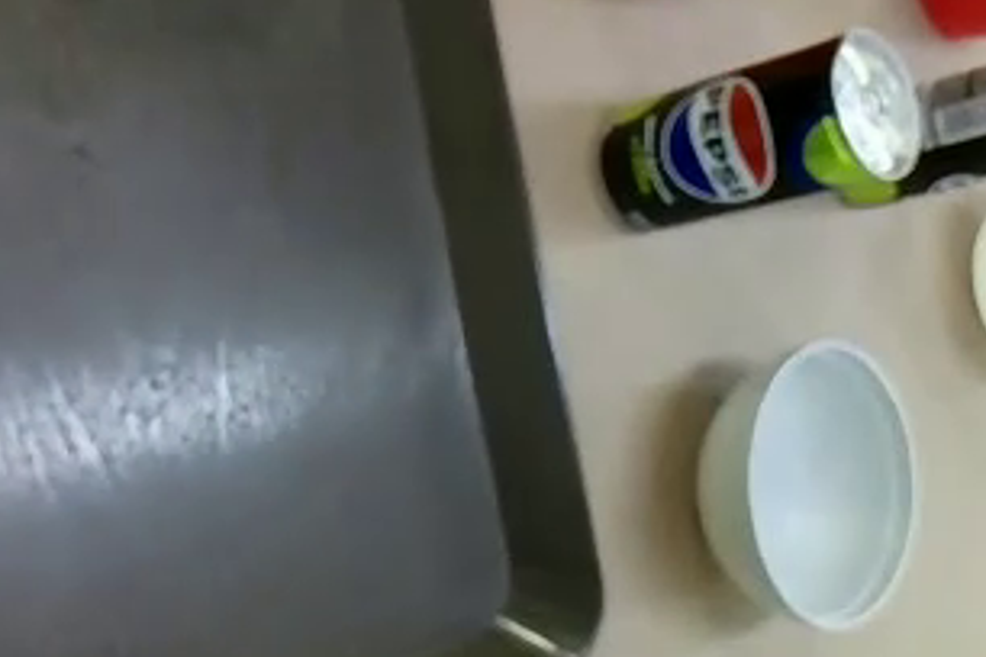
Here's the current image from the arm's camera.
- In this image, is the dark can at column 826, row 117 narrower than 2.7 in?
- yes
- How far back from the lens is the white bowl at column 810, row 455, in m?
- 0.501 m
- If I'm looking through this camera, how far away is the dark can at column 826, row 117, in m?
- 0.367 m
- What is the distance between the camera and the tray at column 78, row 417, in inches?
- 12.2 in
